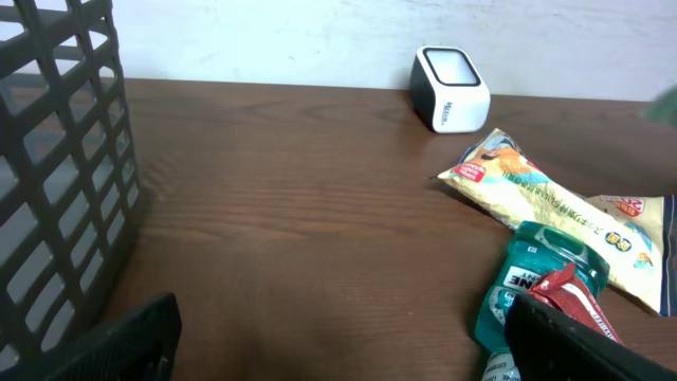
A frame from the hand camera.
Is the teal pack to your left, gripper-wise?
=> no
What is the distance that the fingertips are from the snack bag seen at (494, 176), in meters? Roughly is fine.
=> roughly 0.29 m
